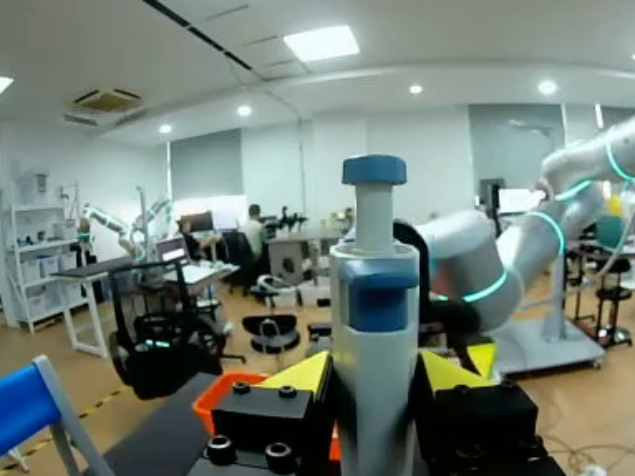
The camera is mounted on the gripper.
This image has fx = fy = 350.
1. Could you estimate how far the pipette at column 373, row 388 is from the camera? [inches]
It's roughly 4.3 inches from the lens.
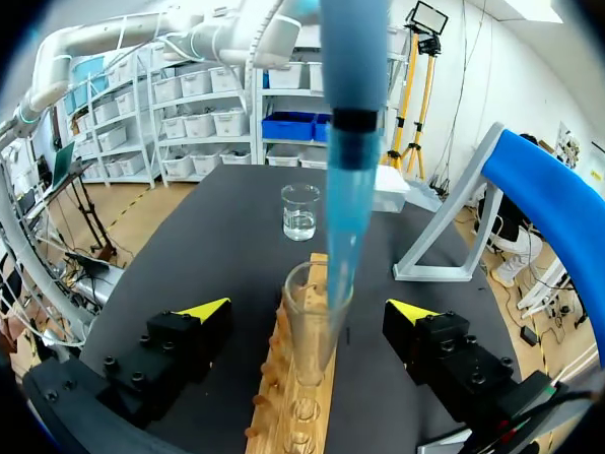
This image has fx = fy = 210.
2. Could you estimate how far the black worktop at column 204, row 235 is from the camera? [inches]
It's roughly 15.1 inches from the lens.
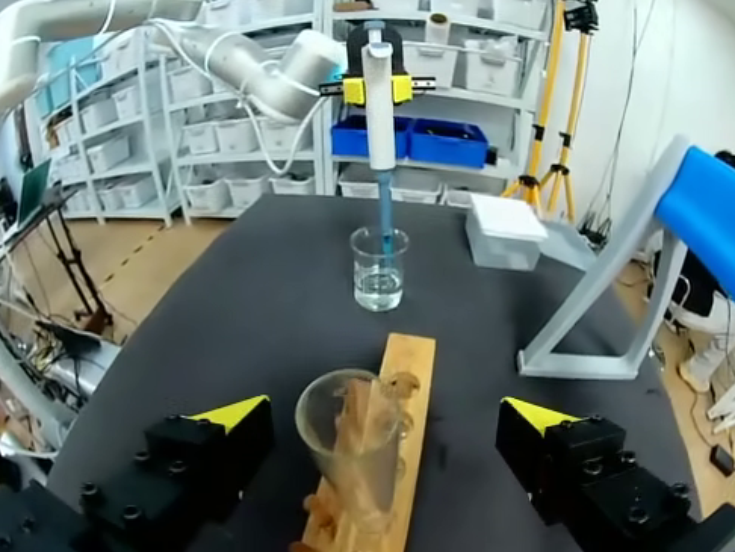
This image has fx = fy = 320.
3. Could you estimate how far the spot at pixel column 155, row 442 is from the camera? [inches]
It's roughly 3.2 inches from the lens.
